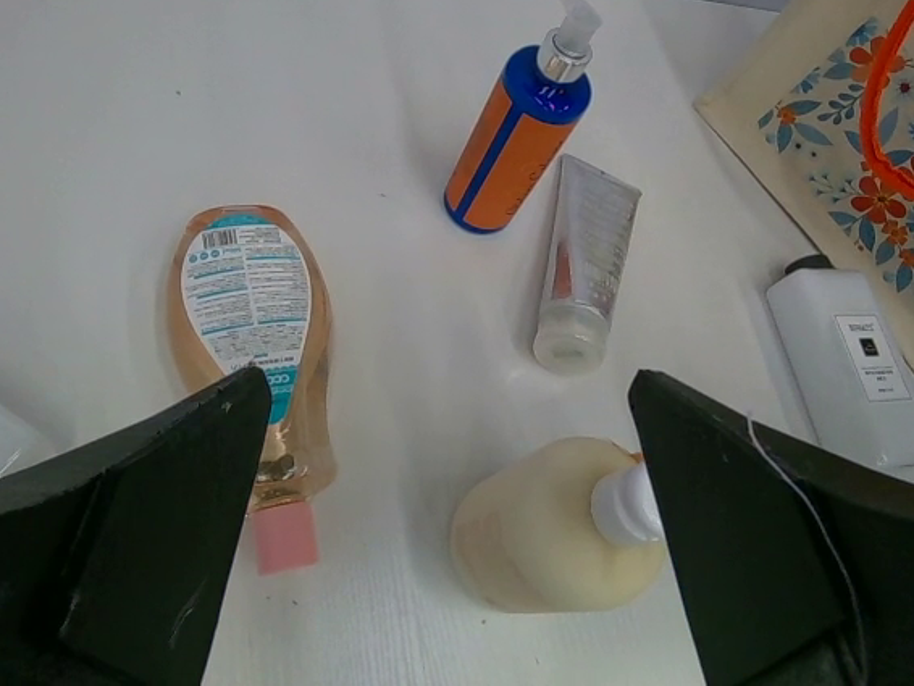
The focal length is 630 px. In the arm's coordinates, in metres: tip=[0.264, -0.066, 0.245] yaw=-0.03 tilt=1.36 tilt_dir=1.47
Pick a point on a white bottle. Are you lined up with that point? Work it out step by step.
White bottle: pixel (557, 533)
Spot straight below the gripper: (325, 529)
Gap right in the image ≈ 0.083 m
Gap up in the image ≈ -0.015 m
Image right, in the arm's axes = (cos(yaw), sin(yaw)) = (cos(-0.03), sin(-0.03)) = (1.000, -0.030)
Image up, in the arm's axes = (-sin(yaw), cos(yaw)) = (0.030, 1.000)
Move = gap right × image right + gap up × image up = 0.083 × (1.000, -0.030) + (-0.015) × (0.030, 1.000) = (0.083, -0.017) m
Goal = tip + move = (0.264, -0.066) + (0.083, -0.017) = (0.347, -0.083) m
Distance to move = √(0.083² + (-0.017)²) = 0.085 m
Lined up (within 0.02 m)? 0.085 ≥ 0.02, so no
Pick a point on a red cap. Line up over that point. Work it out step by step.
Red cap: pixel (285, 528)
Spot straight below the gripper: (325, 529)
Gap right in the image ≈ -0.024 m
Gap up in the image ≈ -0.007 m
Image right, in the arm's axes = (cos(yaw), sin(yaw)) = (cos(-0.03), sin(-0.03)) = (1.000, -0.030)
Image up, in the arm's axes = (-sin(yaw), cos(yaw)) = (0.030, 1.000)
Move = gap right × image right + gap up × image up = -0.024 × (1.000, -0.030) + (-0.007) × (0.030, 1.000) = (-0.024, -0.006) m
Goal = tip + move = (0.264, -0.066) + (-0.024, -0.006) = (0.240, -0.072) m
Distance to move = √((-0.024)² + (-0.006)²) = 0.025 m
Lined up to begin with (within 0.02 m)? 0.025 ≥ 0.02, so no
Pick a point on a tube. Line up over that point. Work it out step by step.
Tube: pixel (596, 205)
Spot straight below the gripper: (325, 529)
Gap right in the image ≈ 0.186 m
Gap up in the image ≈ 0.253 m
Image right, in the arm's axes = (cos(yaw), sin(yaw)) = (cos(-0.03), sin(-0.03)) = (1.000, -0.030)
Image up, in the arm's axes = (-sin(yaw), cos(yaw)) = (0.030, 1.000)
Move = gap right × image right + gap up × image up = 0.186 × (1.000, -0.030) + 0.253 × (0.030, 1.000) = (0.194, 0.247) m
Goal = tip + move = (0.264, -0.066) + (0.194, 0.247) = (0.458, 0.181) m
Distance to move = √(0.194² + 0.247²) = 0.314 m
Lined up to begin with (within 0.02 m)? 0.314 ≥ 0.02, so no
